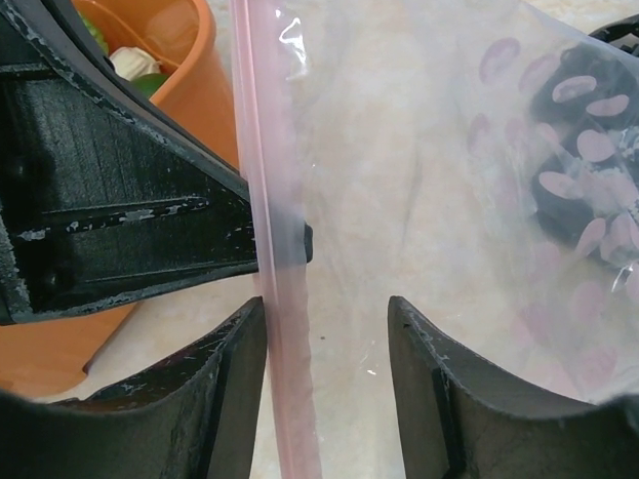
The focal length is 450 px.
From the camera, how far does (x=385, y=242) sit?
1.345ft

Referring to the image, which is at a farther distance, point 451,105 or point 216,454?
point 451,105

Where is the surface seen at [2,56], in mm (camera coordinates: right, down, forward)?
(-73, -42, 105)

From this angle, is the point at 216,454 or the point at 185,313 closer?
the point at 216,454

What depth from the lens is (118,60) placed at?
0.478 meters

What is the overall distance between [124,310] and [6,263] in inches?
12.70

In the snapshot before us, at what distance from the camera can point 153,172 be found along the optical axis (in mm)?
122

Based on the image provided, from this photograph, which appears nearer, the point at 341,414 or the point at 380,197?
the point at 341,414

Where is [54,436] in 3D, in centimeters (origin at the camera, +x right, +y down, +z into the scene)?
(-2.4, 1.8, 4.1)

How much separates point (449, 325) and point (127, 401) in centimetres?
33.1

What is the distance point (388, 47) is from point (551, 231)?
0.287 meters

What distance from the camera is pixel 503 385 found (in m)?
0.077

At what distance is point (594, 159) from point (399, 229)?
172 mm

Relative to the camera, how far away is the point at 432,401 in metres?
0.079

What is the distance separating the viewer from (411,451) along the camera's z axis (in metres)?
0.101

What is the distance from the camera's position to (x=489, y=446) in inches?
2.00

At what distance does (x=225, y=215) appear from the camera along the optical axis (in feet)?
0.429

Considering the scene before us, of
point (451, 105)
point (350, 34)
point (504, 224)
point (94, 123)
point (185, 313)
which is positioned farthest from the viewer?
point (350, 34)

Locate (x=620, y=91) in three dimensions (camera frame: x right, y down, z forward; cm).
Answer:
(24.9, -12.2, 35.4)

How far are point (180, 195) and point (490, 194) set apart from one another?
345 millimetres

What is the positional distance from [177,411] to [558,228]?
38.6 cm

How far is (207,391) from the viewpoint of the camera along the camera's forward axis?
0.079 m

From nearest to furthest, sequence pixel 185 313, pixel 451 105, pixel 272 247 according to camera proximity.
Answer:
pixel 272 247
pixel 185 313
pixel 451 105
